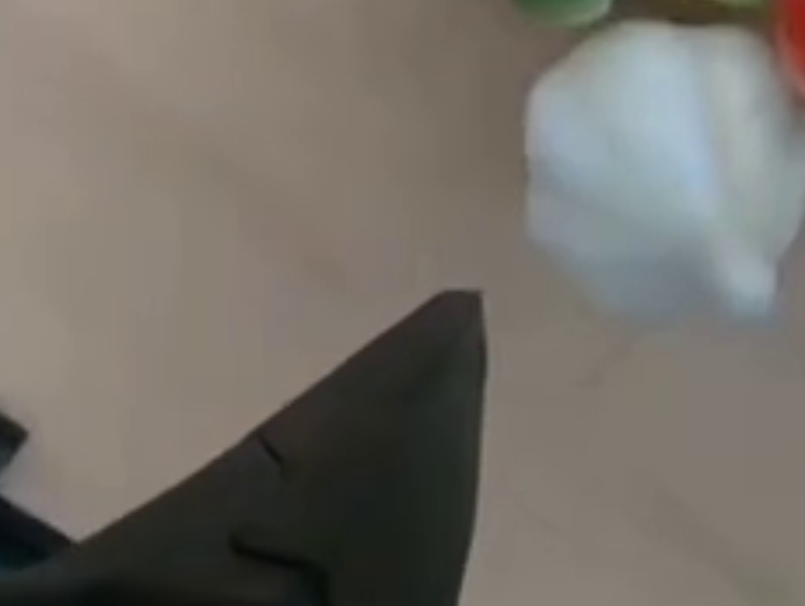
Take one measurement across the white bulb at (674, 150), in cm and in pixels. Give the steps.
Actual span ≈ 3.2 cm
Edges: (670, 318), (678, 27)
Span in pixels = sqrt((678 - 670)^2 + (318 - 27)^2) = 291 px
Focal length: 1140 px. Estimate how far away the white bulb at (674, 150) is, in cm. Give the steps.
Depth = focal length * actual span / span in pixels = 1140 * 3.2 / 291 = 12.5 cm
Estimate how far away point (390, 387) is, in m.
0.081
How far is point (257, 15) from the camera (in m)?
0.148
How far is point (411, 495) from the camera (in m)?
0.074
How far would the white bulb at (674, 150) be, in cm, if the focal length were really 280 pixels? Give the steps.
Depth = focal length * actual span / span in pixels = 280 * 3.2 / 291 = 3.1 cm
